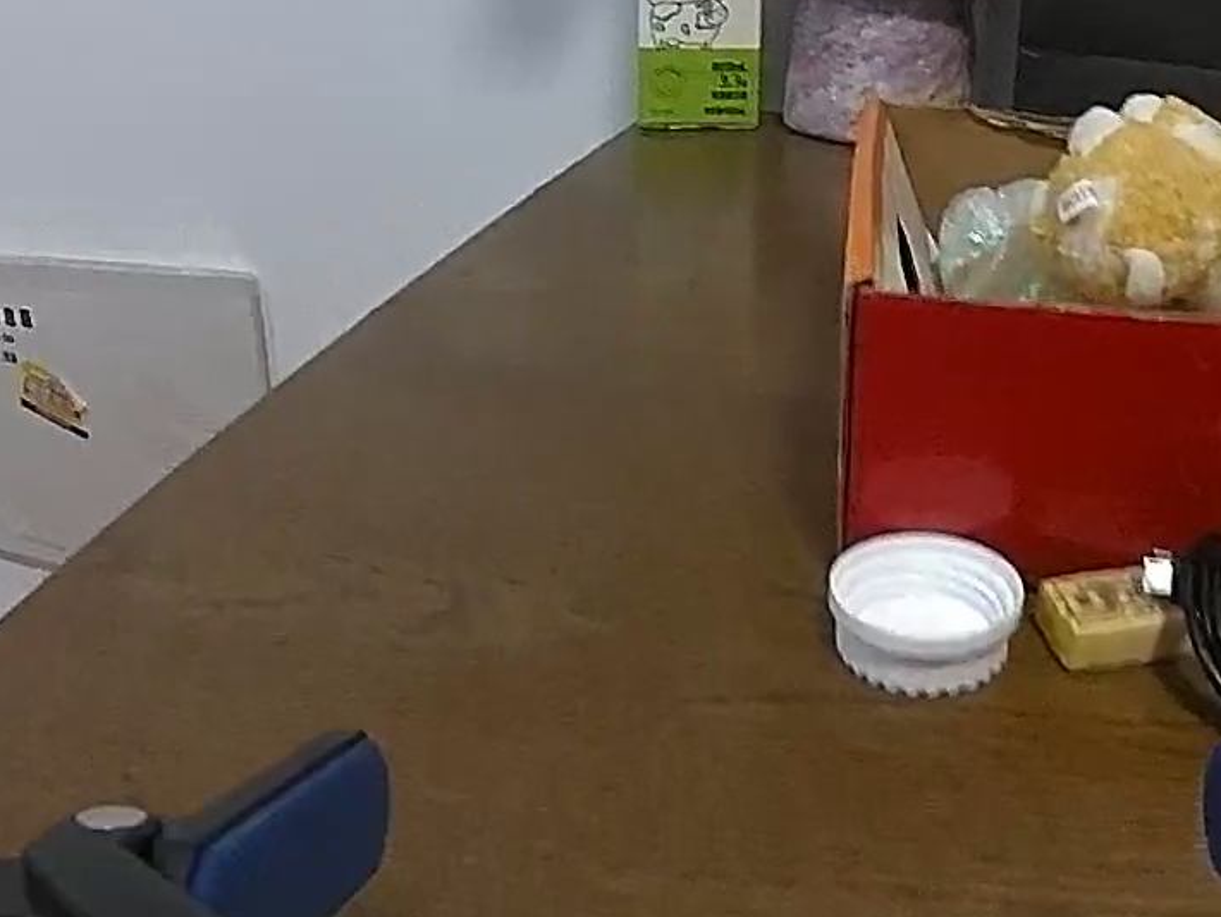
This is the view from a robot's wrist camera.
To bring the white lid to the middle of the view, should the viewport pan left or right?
right
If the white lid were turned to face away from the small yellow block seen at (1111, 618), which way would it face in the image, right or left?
left
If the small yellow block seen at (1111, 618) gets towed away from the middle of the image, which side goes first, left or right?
right
